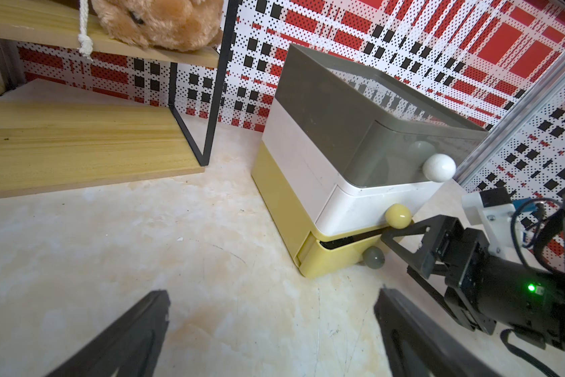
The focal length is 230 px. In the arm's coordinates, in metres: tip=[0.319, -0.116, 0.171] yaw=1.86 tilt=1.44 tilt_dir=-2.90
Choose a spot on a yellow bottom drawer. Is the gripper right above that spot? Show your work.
Yellow bottom drawer: at (333, 256)
Going straight down, the gripper lands: below the picture
Gap right in the picture ~ 0.121 m
Gap up in the picture ~ 0.129 m
Picture right, in the arm's axes = (cos(yaw), sin(yaw)) = (cos(1.86), sin(1.86)) = (-0.285, 0.958)
Picture up, in the arm's axes = (-sin(yaw), cos(yaw)) = (-0.958, -0.285)
Move = gap right * picture right + gap up * picture up = 0.121 * (-0.285, 0.958) + 0.129 * (-0.958, -0.285) = (-0.158, 0.079) m
Goal = tip + move = (0.319, -0.116) + (-0.158, 0.079) = (0.161, -0.037) m
Length of the move = sqrt((-0.158)**2 + 0.079**2) = 0.177 m
Lined up (within 0.02 m)? 0.177 >= 0.02, so no
